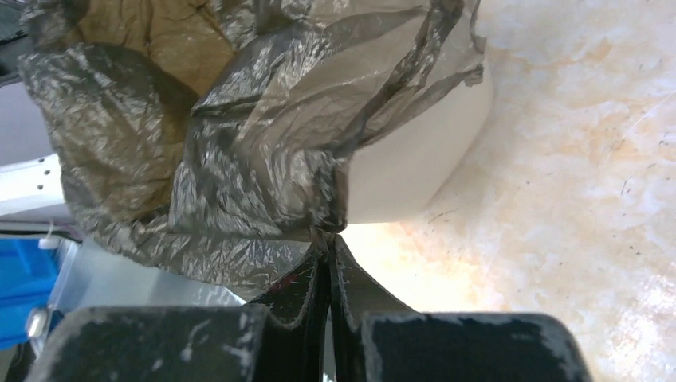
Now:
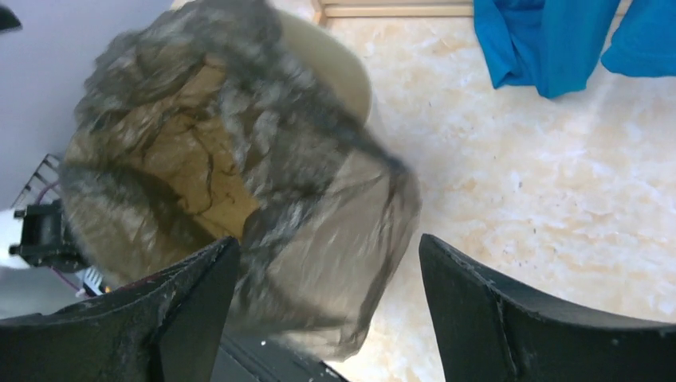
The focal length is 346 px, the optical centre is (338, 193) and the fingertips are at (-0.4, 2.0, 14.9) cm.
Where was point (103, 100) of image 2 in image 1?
out of view
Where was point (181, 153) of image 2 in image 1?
[194, 43]
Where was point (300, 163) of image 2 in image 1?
out of view
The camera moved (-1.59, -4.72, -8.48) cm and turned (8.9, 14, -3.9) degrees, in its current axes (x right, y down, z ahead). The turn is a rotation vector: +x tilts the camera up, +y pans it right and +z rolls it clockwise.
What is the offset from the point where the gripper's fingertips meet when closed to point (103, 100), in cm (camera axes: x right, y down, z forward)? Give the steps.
In image 1: out of view, so can't triangulate
Depth by eye ≈ 25.5 cm
Right of the camera ≈ -17.6 cm
Down from the camera ≈ -6.9 cm
From the fingertips = (right, down, depth) - fingertips = (-17.6, -6.9, 25.5) - (-0.4, 2.0, 14.9) = (-17.2, -8.9, 10.6) cm
Between the fingers? no
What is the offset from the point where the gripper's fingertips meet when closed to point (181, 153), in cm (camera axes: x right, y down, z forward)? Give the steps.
In image 1: (194, 43)
Lens distortion: small
Without the rotation = (194, 43) rotated by (-8.9, -14, 3.9) degrees = (104, 75)
Parallax in y = 75 - 153 = -78 px
Pixels from centre = 75 - 193 = -118 px
Depth = (focal length × move down - pixels from centre × move ahead) / parallax = (346 × (-4.72) - (-118) × (-8.48)) / (-78) = (-1633.12 - 1000.64) / (-78) = -2633.76 / (-78) = 33.8 cm
Right of the camera = (x - centre x) × depth / focal length = (181 - 338) × 33.8 / 346 = -15.3 cm
Down from the camera = (y - centre y) × depth / focal length = (153 - 193) × 33.8 / 346 = -3.9 cm
From the fingertips = (right, down, depth) - fingertips = (-15.3, -3.9, 33.8) - (-0.4, 2.0, 14.9) = (-14.9, -5.9, 18.9) cm
Between the fingers? no
